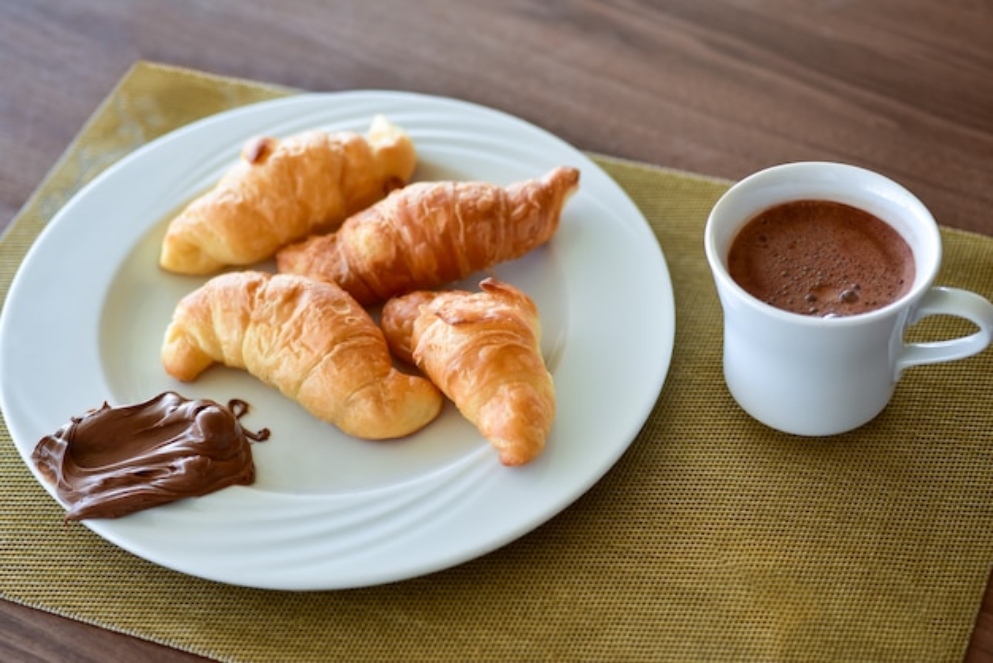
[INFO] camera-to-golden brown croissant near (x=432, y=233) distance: 674 mm
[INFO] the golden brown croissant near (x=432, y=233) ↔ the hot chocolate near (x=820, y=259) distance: 153 mm
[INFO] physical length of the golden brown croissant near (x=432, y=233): 121 mm
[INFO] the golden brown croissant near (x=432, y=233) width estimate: 40 mm
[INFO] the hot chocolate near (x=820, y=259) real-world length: 67 mm
